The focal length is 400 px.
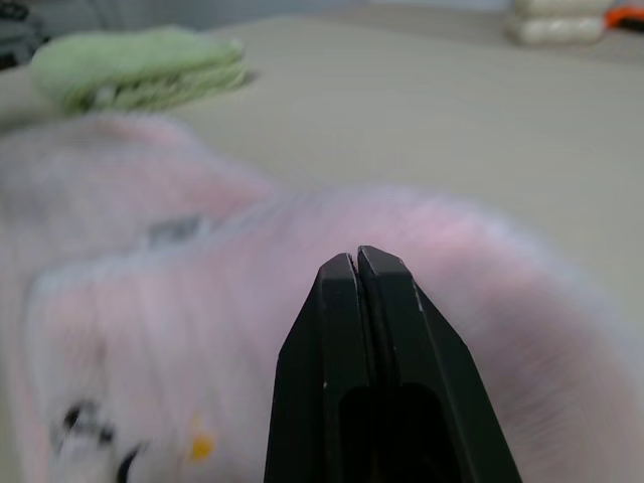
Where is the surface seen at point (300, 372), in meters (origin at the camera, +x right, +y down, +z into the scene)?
(-0.003, 0.021, 0.063)

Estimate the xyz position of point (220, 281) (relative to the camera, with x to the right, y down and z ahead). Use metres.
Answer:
(-0.029, 0.012, 0.117)

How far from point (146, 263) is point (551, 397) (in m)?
0.110

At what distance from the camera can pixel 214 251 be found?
0.124 m

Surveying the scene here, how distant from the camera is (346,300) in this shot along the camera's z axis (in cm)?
7.2

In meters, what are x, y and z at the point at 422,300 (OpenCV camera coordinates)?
(0.019, 0.011, 0.072)

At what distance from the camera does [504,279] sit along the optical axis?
0.320 ft

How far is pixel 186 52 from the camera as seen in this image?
340 millimetres

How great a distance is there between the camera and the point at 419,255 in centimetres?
10.9

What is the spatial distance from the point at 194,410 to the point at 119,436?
0.017 metres

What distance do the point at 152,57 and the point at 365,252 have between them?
319 mm

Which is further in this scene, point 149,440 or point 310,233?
point 310,233

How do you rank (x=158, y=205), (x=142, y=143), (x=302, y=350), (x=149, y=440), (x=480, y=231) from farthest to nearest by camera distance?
(x=142, y=143)
(x=158, y=205)
(x=480, y=231)
(x=149, y=440)
(x=302, y=350)

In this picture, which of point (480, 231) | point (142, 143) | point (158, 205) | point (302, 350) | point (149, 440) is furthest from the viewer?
point (142, 143)

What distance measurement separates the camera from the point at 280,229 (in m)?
0.125

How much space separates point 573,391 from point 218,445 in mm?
74

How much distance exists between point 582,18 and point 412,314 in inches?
19.91

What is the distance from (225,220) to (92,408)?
0.223ft

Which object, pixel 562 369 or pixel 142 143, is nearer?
pixel 562 369

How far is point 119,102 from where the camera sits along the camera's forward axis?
31.6 centimetres

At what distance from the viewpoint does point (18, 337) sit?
0.106 meters

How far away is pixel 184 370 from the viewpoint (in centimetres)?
9.8

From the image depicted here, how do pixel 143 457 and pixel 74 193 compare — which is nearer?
pixel 143 457
